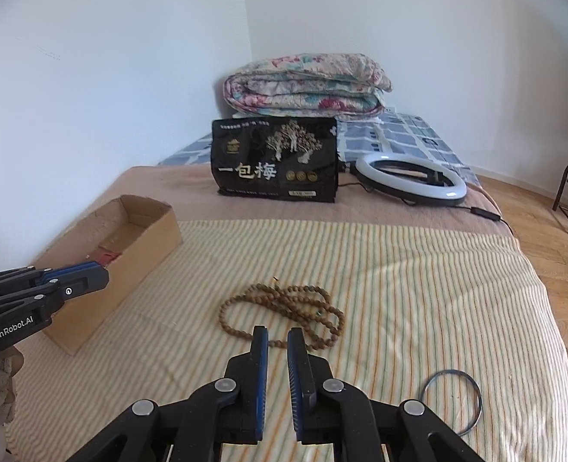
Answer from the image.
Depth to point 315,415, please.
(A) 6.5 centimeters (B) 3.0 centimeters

A

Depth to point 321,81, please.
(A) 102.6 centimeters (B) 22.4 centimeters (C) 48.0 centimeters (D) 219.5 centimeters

A

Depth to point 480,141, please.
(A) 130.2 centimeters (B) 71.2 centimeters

A

